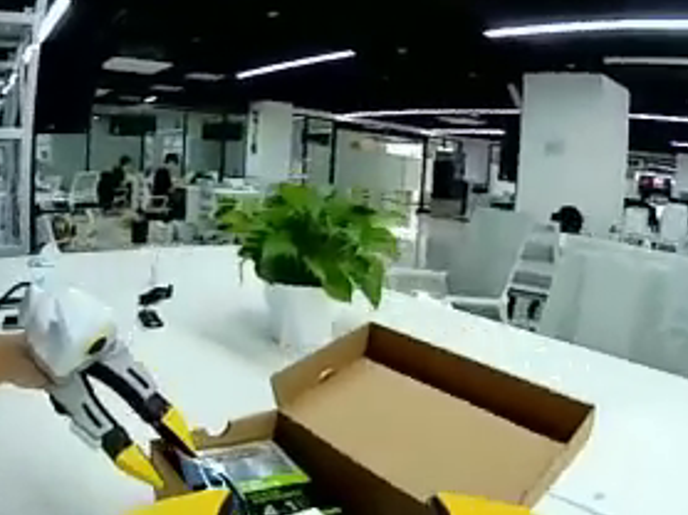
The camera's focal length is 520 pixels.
[request] Is the width of the green plant shorter than 30 cm? True or false?
[reply] True
[request] In the image, is the green plant down or up with respect to the carton at column 389, row 419?
[reply] Up
[request] Would carrying the carton at column 389, row 419 to the green plant move it farther from the camera or closer to the camera?
[reply] Farther
